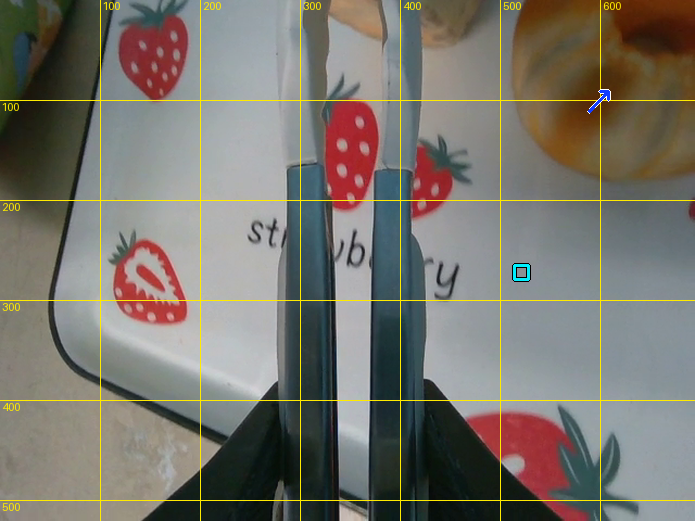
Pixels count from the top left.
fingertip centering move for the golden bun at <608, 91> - 7.3 centimetres to the right and 5.9 centimetres up
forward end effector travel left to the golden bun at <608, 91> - 6.2 centimetres
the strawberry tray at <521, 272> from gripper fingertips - 10.5 centimetres
